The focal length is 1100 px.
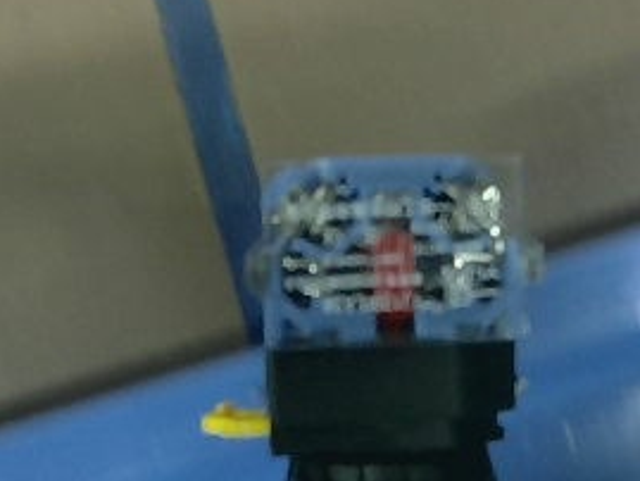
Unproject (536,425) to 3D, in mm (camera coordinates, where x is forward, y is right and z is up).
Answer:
(202, 40, -34)

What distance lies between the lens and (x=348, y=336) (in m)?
0.13

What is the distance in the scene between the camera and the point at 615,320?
6.88 inches

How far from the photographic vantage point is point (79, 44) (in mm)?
213

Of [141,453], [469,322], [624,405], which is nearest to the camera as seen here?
[469,322]

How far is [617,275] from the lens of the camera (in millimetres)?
174

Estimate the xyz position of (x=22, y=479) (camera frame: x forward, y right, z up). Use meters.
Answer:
(0.176, -0.048, -0.038)

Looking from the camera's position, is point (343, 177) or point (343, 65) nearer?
point (343, 177)

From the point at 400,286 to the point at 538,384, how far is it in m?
0.07

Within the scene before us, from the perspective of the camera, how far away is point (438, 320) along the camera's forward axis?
13.4 cm

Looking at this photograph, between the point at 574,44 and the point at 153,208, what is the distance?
8.6 cm

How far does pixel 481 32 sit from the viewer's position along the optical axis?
21.2 centimetres

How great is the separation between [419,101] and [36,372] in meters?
0.09

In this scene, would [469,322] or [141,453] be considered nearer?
[469,322]

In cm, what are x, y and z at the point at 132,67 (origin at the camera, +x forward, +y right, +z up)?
(21.3, -3.6, 3.3)

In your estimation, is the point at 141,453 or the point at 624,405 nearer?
the point at 141,453

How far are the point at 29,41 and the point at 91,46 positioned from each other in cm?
1.2

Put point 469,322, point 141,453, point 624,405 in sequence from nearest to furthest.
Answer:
point 469,322
point 141,453
point 624,405

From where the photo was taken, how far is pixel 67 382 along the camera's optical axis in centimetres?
20.7

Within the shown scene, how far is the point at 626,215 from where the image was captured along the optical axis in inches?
8.19

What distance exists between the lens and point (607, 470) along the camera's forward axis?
201mm

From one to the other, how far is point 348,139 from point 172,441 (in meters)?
0.07

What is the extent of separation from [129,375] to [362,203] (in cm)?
8.7
